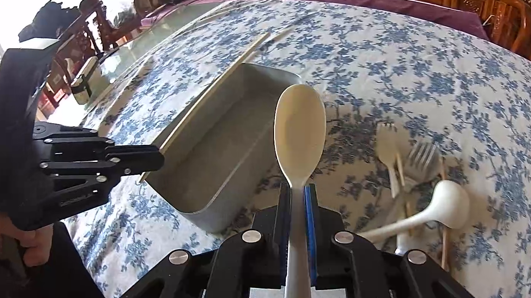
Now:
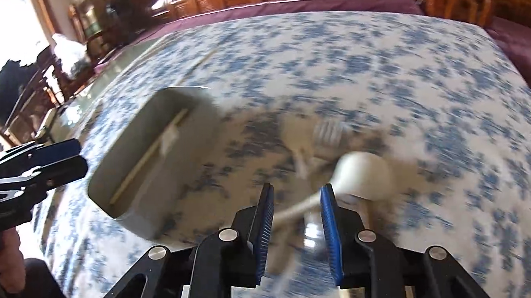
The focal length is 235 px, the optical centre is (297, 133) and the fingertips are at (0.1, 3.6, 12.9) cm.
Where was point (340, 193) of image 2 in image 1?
[429, 219]
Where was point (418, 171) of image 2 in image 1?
[487, 208]
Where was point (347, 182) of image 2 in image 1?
[439, 209]
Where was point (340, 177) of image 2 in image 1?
[433, 204]
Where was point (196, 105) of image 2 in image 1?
[281, 90]
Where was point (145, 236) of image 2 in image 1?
[209, 229]
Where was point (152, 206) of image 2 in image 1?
[224, 199]
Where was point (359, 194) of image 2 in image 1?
[445, 222]
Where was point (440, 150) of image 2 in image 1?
[505, 191]
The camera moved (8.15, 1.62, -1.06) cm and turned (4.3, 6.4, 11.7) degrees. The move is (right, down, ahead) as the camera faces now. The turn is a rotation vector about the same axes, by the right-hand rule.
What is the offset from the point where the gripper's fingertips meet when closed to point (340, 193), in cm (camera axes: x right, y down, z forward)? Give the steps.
Match in image 1: (429, 219)
Lens distortion: too large to triangulate
Depth ~ 20.3 cm
Right of the camera ~ 3.9 cm
Down from the camera ~ 5.4 cm
From the fingertips = (right, down, depth) - fingertips = (3.9, 5.4, 20.3) - (0.1, 3.6, 12.9) = (3.8, 1.8, 7.4) cm
Between the fingers? no
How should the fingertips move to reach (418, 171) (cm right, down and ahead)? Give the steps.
Match in image 1: (487, 208)
Lens distortion: too large to triangulate
Depth ~ 22.2 cm
Right of the camera ~ 12.8 cm
Down from the camera ~ 4.0 cm
From the fingertips = (right, down, depth) - fingertips = (12.8, 4.0, 22.2) - (0.1, 3.6, 12.9) = (12.7, 0.4, 9.3) cm
Between the fingers? no
